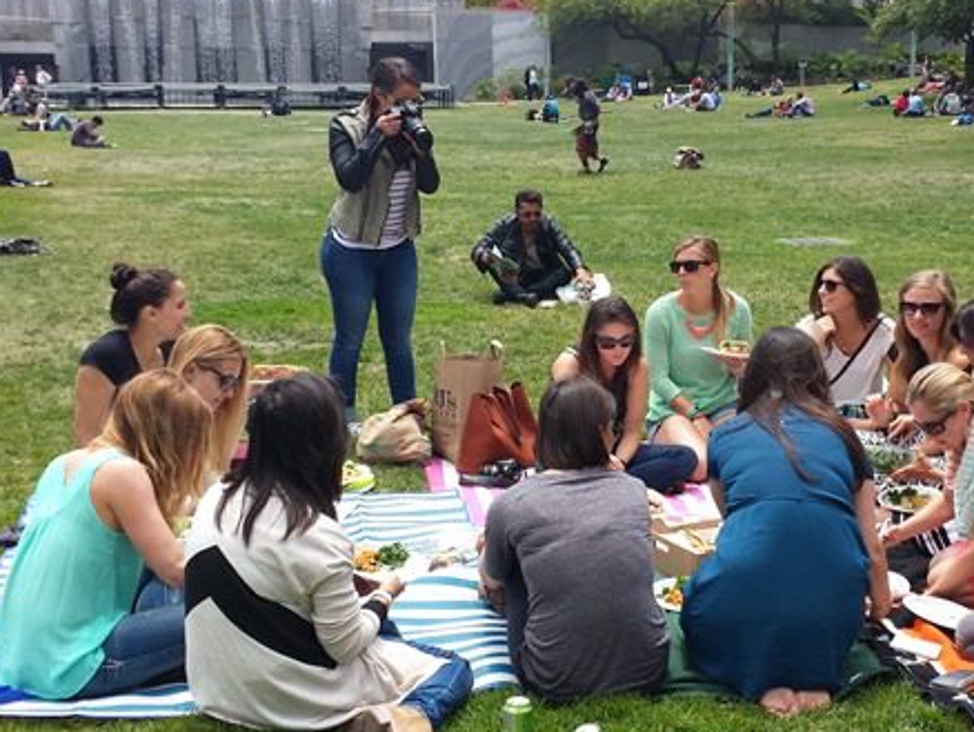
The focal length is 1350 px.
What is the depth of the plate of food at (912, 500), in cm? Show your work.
Edge pixels: (877, 494), (939, 493)
Actual span ≈ 27.5 cm
Apparent span = √((939 − 877)² + (494 − 493)²) = 62 px
Distance from the camera = focal length × actual span ÷ apparent span = 1350 × 27.5 ÷ 62 = 598.8 cm
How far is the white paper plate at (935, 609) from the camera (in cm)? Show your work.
Edge pixels: (903, 597), (961, 620)
Actual span ≈ 23.4 cm
Apparent span = √((961 − 903)² + (620 − 597)²) = 62 px
Distance from the camera = focal length × actual span ÷ apparent span = 1350 × 23.4 ÷ 62 = 509.5 cm
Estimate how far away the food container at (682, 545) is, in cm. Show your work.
Edge pixels: (654, 535), (716, 535)
Actual span ≈ 26.5 cm
Apparent span = 716 − 654 = 62 px
Distance from the camera = focal length × actual span ÷ apparent span = 1350 × 26.5 ÷ 62 = 577.0 cm
